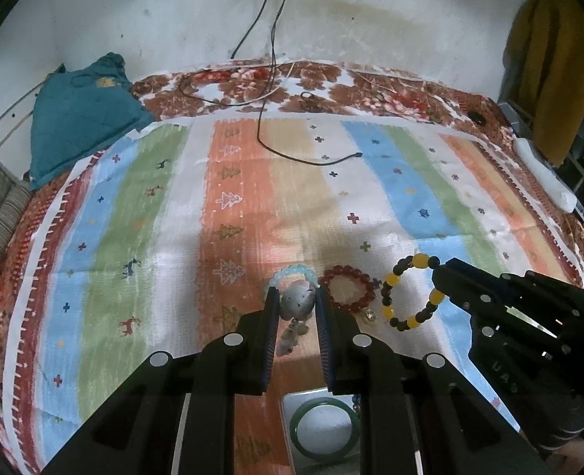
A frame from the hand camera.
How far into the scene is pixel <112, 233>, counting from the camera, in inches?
approximately 12.5 in
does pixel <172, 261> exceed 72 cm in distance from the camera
no
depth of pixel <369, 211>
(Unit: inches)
approximately 15.1 in
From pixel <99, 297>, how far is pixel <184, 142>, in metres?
approximately 0.361 m
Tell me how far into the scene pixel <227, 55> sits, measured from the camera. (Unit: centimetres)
approximately 67.9 cm
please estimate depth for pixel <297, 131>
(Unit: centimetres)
approximately 51.6 cm
